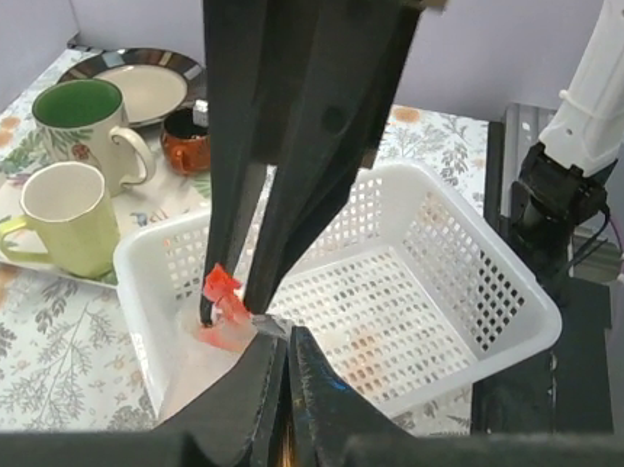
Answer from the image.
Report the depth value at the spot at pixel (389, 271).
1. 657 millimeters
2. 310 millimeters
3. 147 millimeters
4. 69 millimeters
1.
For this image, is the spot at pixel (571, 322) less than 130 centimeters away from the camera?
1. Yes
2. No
1.
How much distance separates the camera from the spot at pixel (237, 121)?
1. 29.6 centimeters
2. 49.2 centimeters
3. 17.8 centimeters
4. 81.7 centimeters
3.
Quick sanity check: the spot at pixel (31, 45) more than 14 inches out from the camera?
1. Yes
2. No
1.
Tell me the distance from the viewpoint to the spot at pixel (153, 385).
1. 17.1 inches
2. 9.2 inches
1.
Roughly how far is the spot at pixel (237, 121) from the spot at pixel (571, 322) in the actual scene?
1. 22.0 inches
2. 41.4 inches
1.
